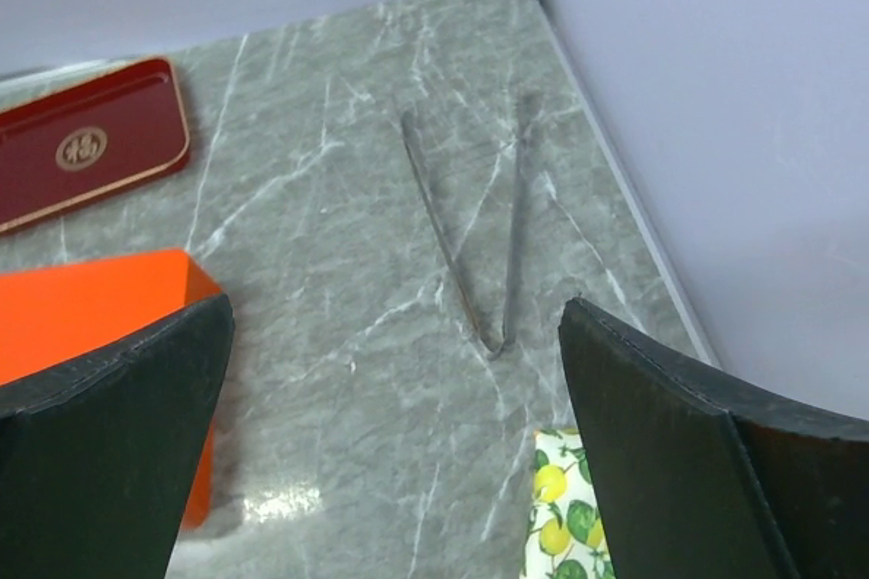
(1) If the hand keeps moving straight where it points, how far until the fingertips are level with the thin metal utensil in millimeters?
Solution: 143mm.
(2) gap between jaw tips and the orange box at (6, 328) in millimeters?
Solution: 419mm.
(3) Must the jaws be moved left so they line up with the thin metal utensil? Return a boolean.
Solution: False
